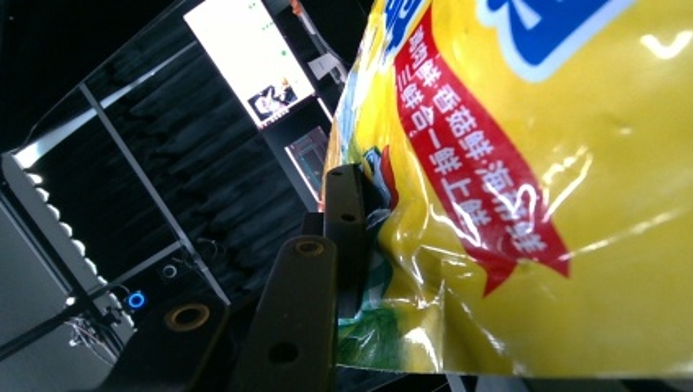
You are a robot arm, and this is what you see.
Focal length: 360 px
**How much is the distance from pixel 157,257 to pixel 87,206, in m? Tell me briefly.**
About 0.94 m.

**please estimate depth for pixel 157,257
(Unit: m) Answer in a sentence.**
It's 3.29 m away.

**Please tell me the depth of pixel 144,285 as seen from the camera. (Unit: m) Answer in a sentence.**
The camera is 3.24 m from pixel 144,285.

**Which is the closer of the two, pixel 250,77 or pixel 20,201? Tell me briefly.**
Pixel 20,201, it seems.

